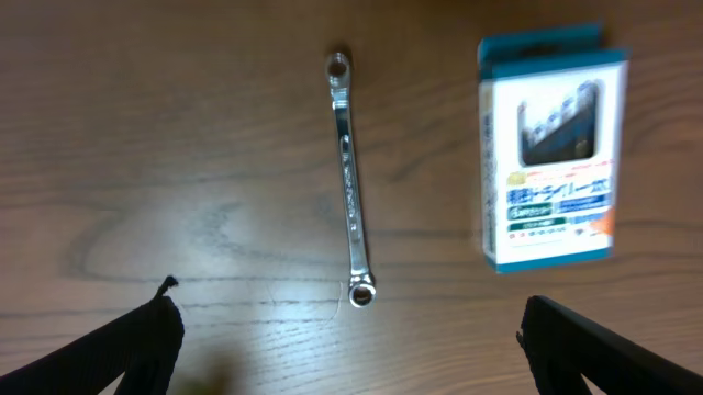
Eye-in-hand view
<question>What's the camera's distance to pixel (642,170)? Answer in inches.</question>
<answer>9.6 in.</answer>
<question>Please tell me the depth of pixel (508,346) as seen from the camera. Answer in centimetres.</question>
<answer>27.5 cm.</answer>
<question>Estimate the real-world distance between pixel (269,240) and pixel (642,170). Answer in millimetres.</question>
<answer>260 mm.</answer>
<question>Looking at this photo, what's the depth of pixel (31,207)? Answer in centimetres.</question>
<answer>22.7 cm.</answer>
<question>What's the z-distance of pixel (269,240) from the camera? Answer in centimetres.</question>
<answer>24.2 cm.</answer>
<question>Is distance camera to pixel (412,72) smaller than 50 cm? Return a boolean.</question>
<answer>True</answer>
